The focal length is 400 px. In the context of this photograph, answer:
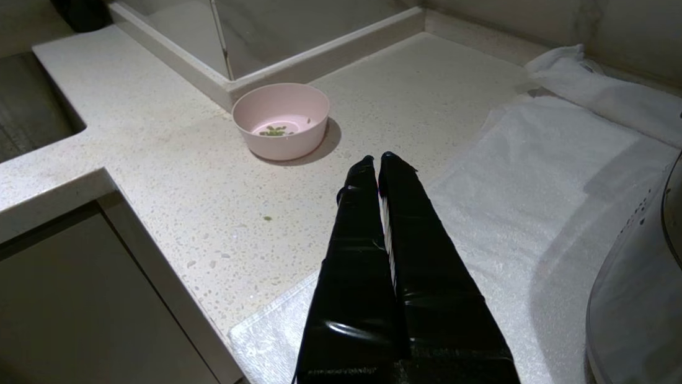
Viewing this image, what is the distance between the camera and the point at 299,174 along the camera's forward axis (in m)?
0.471

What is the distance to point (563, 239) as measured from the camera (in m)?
0.372

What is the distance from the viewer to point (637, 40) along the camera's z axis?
0.510 metres

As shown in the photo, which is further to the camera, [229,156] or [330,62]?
[330,62]

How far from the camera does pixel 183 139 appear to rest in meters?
0.530

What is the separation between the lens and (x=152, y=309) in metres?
0.695

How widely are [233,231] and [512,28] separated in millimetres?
534

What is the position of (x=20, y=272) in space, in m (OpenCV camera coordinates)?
(-0.403, 0.100, 0.509)

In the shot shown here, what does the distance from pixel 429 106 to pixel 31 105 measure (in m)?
0.798

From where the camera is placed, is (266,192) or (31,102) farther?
(31,102)

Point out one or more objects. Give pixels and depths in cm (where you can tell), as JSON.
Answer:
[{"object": "shiny steel pan", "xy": [645, 308]}, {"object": "bowl", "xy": [280, 120], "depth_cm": 54.6}]

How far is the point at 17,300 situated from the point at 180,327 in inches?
11.56

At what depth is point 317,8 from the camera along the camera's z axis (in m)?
0.584

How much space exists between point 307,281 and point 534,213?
23.5 cm

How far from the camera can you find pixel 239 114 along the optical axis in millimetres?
506

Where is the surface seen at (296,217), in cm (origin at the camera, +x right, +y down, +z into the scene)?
(-4.7, 2.7, 42.2)

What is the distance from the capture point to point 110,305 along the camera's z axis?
24.80 inches

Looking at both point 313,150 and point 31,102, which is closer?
point 313,150
